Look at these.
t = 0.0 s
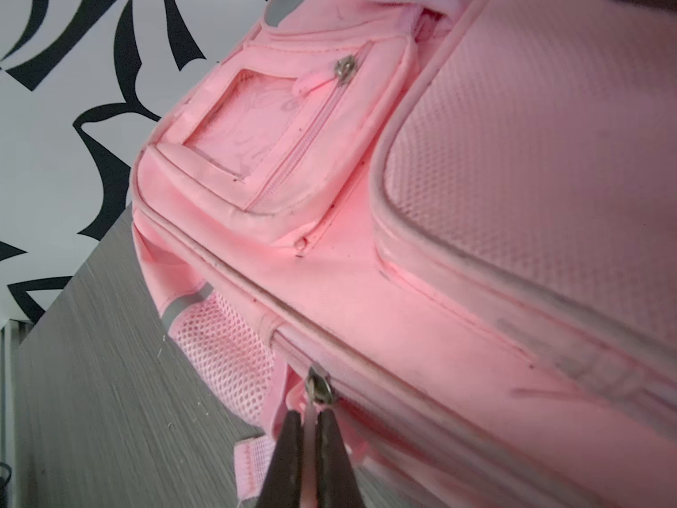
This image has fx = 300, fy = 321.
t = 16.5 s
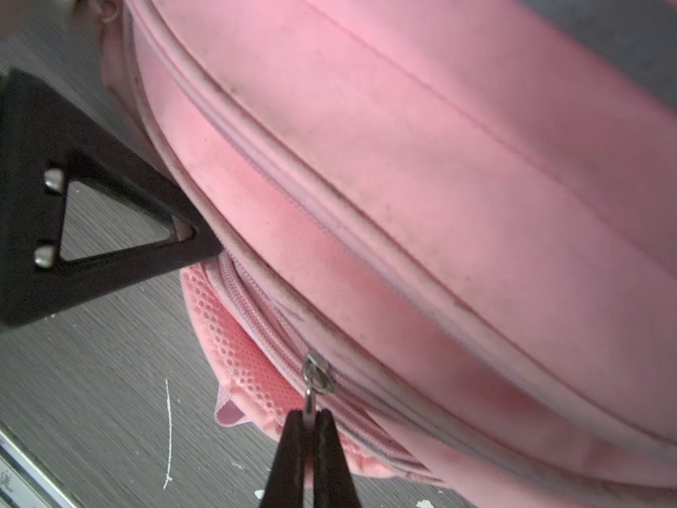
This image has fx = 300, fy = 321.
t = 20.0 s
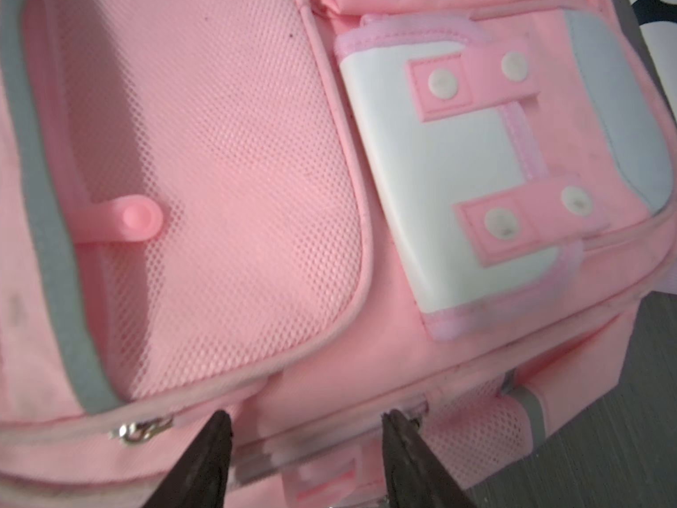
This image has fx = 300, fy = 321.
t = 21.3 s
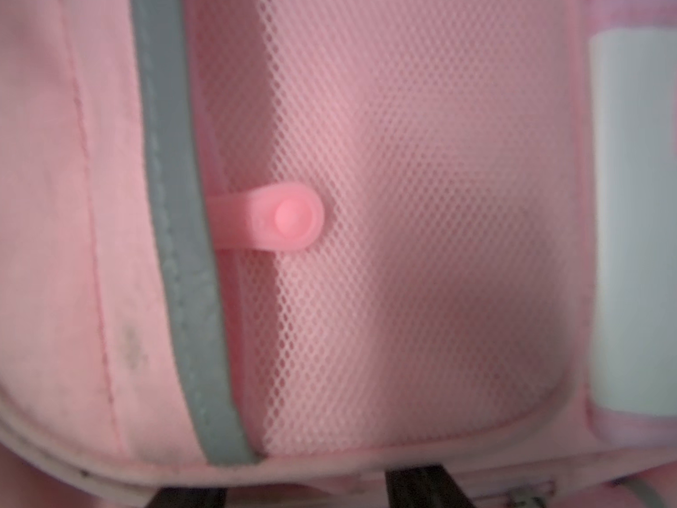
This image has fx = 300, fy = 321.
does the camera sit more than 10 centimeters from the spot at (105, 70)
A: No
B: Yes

A

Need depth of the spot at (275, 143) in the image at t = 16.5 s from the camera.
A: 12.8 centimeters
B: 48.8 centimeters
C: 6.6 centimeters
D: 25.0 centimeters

C

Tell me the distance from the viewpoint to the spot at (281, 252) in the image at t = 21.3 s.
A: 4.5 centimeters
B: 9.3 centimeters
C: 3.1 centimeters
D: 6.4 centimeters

D

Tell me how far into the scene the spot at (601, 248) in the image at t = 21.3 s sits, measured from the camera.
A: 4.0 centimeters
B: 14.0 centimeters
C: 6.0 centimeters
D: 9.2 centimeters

D

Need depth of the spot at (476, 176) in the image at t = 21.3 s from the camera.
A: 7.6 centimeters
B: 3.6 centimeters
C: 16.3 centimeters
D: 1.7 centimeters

A

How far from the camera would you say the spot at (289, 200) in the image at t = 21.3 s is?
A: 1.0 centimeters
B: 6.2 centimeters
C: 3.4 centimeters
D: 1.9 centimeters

B

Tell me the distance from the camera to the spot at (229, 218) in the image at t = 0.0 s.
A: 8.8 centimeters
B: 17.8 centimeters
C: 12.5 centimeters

C

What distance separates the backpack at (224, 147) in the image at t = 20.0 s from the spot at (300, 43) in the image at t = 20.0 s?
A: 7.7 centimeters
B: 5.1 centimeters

B

